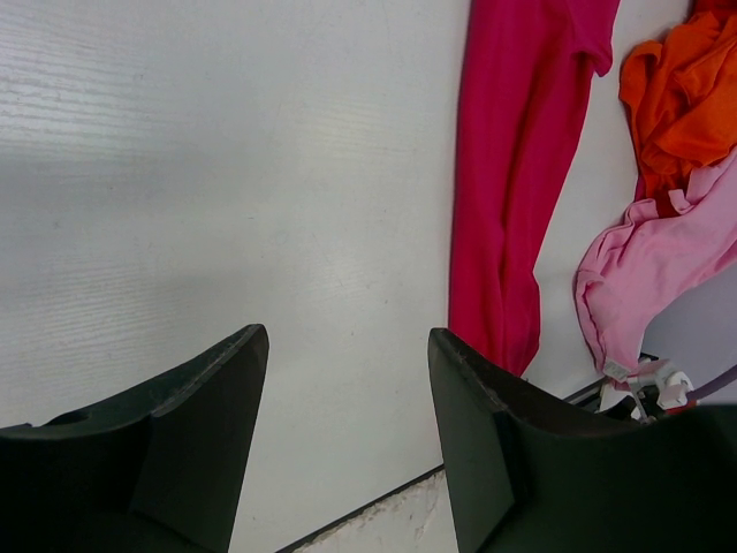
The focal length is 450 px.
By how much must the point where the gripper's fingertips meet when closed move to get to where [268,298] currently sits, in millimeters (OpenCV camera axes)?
(-57, -7, 150)

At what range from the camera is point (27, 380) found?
22.5 cm

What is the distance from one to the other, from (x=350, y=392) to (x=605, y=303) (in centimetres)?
38.5

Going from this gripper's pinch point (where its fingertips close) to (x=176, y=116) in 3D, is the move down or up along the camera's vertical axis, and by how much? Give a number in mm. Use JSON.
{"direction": "up", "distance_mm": 106}

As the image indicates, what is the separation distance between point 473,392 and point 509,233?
14.20 inches

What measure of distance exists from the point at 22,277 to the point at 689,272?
809 mm

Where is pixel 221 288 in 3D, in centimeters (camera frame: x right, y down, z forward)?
(-8.8, 0.3, 27.7)

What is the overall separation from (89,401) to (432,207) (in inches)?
10.86

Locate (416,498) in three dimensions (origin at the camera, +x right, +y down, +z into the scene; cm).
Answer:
(5.3, 21.8, 45.6)

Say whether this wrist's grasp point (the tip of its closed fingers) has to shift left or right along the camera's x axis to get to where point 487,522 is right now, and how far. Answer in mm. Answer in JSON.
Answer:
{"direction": "right", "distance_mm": 28}

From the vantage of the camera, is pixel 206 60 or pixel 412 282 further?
pixel 412 282

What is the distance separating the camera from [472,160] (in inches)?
14.86

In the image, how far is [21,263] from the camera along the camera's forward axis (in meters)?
0.21

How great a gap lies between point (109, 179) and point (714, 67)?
63.5 cm

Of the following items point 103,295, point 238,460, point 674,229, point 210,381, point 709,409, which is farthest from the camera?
point 674,229

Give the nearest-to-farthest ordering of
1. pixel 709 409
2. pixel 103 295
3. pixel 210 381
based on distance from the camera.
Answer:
pixel 709 409 → pixel 210 381 → pixel 103 295

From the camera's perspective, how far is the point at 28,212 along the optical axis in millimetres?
210

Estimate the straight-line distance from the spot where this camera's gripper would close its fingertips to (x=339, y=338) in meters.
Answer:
0.20

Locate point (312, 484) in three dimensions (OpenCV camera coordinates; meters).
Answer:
(-0.041, 0.162, 0.363)

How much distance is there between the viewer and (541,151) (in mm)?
442

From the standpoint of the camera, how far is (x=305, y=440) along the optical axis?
348mm

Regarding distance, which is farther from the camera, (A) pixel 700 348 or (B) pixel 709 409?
(A) pixel 700 348

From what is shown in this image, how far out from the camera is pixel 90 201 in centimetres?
22.4

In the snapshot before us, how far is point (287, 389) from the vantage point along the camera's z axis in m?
0.33

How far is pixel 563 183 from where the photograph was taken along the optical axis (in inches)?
19.45

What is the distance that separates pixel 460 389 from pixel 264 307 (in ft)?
0.70

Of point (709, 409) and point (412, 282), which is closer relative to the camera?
point (709, 409)
